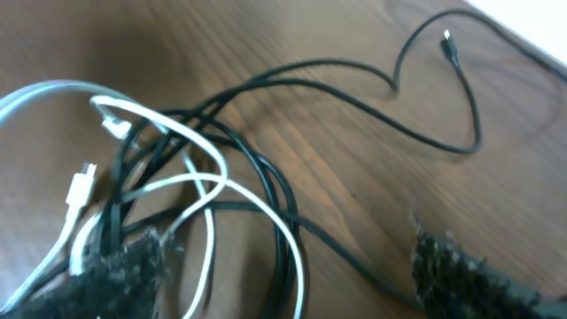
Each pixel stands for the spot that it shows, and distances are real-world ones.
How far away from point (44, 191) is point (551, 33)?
0.495 meters

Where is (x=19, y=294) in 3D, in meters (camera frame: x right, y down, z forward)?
(-0.129, 0.068, 0.141)

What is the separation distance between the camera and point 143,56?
0.734 ft

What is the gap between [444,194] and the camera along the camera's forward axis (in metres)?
0.214

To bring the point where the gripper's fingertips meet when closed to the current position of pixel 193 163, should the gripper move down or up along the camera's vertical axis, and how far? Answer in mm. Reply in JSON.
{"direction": "up", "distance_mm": 31}

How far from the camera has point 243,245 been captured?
171mm

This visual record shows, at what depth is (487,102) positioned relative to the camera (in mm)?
272

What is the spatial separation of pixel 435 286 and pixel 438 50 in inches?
11.39

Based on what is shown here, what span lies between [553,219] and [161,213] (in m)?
0.287

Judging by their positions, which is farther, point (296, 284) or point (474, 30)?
point (474, 30)

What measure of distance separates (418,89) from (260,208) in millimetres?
187

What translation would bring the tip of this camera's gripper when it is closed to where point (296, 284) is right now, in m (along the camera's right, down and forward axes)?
(0.009, 0.039, 0.071)

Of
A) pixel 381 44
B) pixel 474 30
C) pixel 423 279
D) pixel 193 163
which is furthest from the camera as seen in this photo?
pixel 474 30

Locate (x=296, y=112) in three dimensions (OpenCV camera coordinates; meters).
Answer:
(0.012, -0.036, 0.225)

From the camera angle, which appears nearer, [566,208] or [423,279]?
[423,279]

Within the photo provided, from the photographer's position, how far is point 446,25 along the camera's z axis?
321mm

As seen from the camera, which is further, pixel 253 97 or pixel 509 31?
pixel 509 31

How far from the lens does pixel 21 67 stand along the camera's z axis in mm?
200

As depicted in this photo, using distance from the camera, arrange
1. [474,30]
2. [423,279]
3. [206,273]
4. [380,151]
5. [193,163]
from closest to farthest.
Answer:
[423,279] < [206,273] < [193,163] < [380,151] < [474,30]

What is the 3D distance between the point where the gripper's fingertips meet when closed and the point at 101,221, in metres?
0.086

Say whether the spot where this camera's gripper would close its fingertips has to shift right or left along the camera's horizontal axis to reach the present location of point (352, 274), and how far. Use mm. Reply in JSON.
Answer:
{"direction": "right", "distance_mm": 44}

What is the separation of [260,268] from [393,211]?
0.327ft

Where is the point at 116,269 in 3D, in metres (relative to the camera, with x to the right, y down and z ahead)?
(-0.043, 0.029, 0.074)

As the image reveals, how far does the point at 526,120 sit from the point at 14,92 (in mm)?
419

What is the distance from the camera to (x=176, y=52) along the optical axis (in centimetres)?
23.1

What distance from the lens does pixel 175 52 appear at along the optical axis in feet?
0.758

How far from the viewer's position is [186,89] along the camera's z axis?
0.711ft
